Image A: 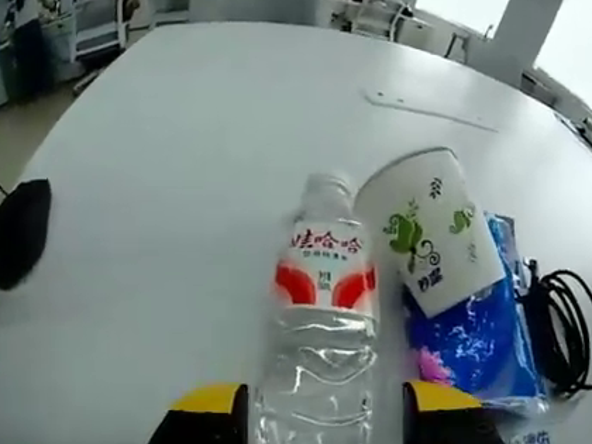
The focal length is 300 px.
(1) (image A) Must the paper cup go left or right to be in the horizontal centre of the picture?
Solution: Left.
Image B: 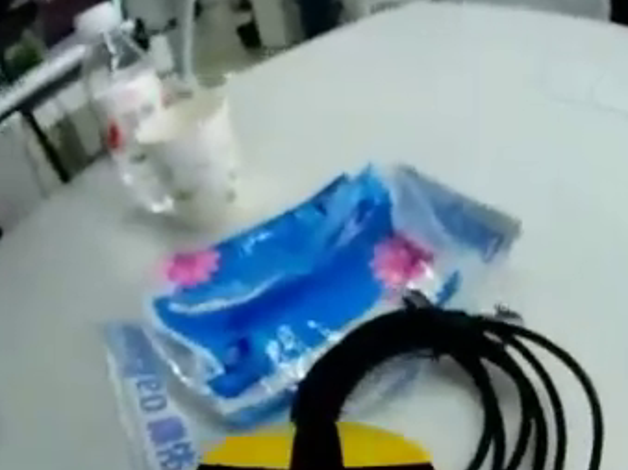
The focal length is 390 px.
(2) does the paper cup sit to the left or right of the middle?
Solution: Left.
